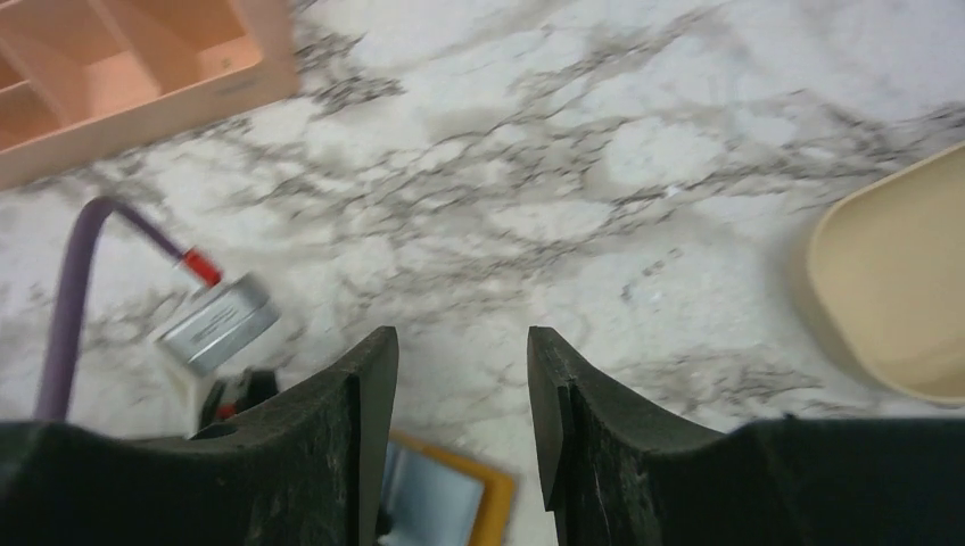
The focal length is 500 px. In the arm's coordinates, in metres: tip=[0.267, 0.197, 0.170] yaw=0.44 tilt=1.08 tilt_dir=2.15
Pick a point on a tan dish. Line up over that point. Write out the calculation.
Tan dish: pixel (879, 264)
Going straight down, the gripper lands at: (537, 351)
Error right in the picture ≈ 0.183 m
Error up in the picture ≈ 0.042 m
Picture right, in the arm's axes = (cos(yaw), sin(yaw)) = (cos(0.44), sin(0.44)) = (0.905, 0.426)
Picture up, in the arm's axes = (-sin(yaw), cos(yaw)) = (-0.426, 0.905)
Move = error right × picture right + error up × picture up = 0.183 × (0.905, 0.426) + 0.042 × (-0.426, 0.905) = (0.148, 0.116) m
Target = tip + move = (0.267, 0.197) + (0.148, 0.116) = (0.415, 0.313) m
Distance to move = √(0.148² + 0.116²) = 0.188 m
Already lined up (within 0.02 m)? 0.188 ≥ 0.02, so no
